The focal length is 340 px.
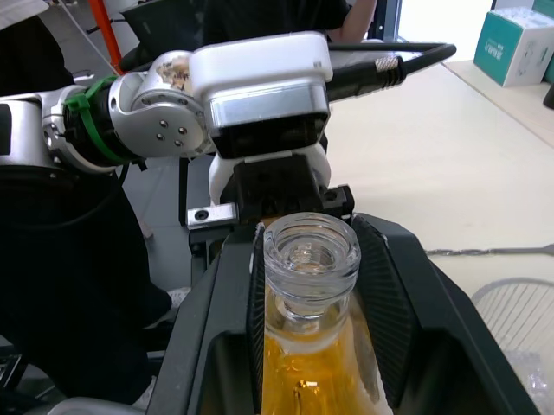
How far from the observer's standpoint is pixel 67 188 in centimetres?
25.5

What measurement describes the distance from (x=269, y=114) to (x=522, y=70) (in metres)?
0.557

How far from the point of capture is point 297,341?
0.311 feet

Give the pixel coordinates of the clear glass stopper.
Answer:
[312,251]

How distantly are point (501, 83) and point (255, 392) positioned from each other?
0.596 m

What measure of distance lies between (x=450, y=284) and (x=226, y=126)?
2.73 inches

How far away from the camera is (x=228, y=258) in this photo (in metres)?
0.073

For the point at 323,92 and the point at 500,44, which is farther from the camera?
the point at 500,44

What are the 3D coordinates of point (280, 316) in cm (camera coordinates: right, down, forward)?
(0.1, 3.1, 9.4)

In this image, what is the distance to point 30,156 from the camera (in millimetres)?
228

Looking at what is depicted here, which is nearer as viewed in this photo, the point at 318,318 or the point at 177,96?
the point at 318,318

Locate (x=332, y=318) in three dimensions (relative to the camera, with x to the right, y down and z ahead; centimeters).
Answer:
(1.5, 3.1, 9.3)

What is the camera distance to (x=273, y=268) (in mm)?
85

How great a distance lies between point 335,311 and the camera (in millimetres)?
93

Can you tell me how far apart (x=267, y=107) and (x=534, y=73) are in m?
0.574

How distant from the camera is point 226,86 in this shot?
0.097m

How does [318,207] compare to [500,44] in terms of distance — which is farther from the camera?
[500,44]

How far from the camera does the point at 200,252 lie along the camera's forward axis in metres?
0.131
